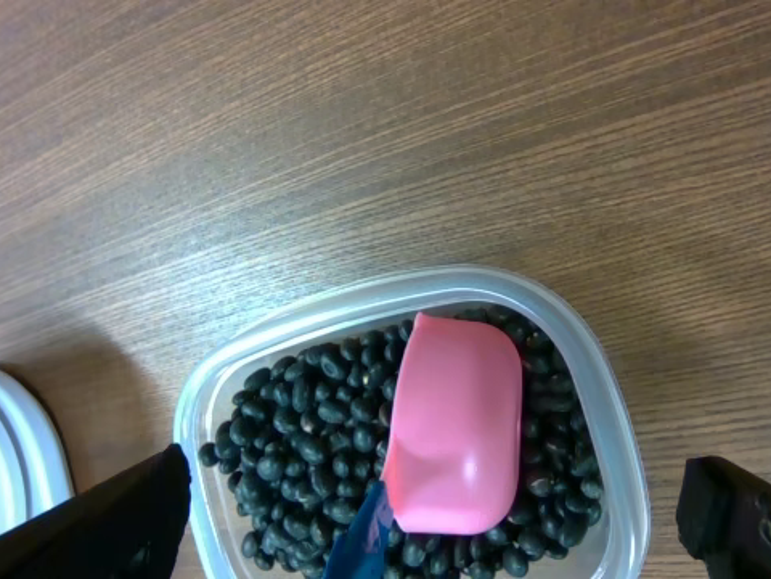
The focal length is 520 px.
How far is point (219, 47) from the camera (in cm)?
27.5
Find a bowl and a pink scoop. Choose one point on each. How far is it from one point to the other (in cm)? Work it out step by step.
Bowl: at (357, 307), depth ≈ 17.5 cm
Pink scoop: at (453, 449), depth ≈ 15.6 cm
Difference across the image ≈ 5.3 cm
Depth difference = 17.5 - 15.6 = 1.9 cm
Total distance = √(difference across the image² + depth difference²) = √(5.3² + 1.9²) = 5.6 cm
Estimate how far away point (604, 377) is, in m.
0.147
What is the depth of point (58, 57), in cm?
31.7
